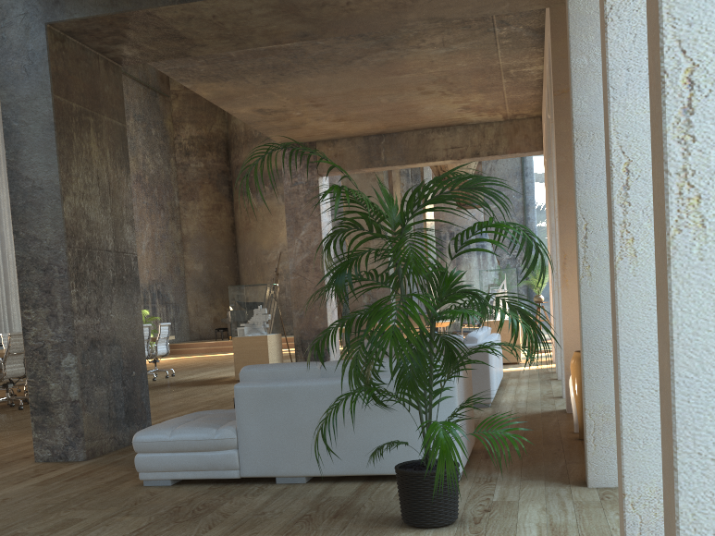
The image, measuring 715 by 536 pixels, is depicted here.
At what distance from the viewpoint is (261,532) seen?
371 cm

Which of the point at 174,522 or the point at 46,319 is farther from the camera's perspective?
the point at 46,319

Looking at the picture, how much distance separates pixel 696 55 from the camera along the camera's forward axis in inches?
56.3

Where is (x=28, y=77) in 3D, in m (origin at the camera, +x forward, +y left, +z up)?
(6.30, 2.45, 1.40)

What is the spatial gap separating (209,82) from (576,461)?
6968 millimetres

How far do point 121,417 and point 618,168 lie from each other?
5327 mm

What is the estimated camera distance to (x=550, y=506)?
151 inches

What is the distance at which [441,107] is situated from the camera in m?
12.1

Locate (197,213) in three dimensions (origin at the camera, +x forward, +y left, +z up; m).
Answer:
(29.21, 5.64, 1.86)

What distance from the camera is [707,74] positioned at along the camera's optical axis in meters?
1.42

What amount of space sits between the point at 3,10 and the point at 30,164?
1139 millimetres

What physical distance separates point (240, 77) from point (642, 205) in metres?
8.19

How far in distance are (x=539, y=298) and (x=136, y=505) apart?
33.3ft

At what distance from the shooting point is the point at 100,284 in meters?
6.61

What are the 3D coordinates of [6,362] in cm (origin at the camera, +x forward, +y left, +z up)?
(1062, 460, -124)

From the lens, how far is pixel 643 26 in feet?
7.82

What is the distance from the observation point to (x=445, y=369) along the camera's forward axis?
13.1 feet

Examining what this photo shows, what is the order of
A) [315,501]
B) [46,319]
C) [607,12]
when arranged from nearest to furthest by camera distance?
[607,12]
[315,501]
[46,319]

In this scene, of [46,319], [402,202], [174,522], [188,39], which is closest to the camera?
[402,202]

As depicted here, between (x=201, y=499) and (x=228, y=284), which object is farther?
(x=228, y=284)

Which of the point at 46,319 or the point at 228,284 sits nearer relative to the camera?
the point at 46,319

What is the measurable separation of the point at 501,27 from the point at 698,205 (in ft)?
25.7

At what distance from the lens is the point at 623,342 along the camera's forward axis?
235cm
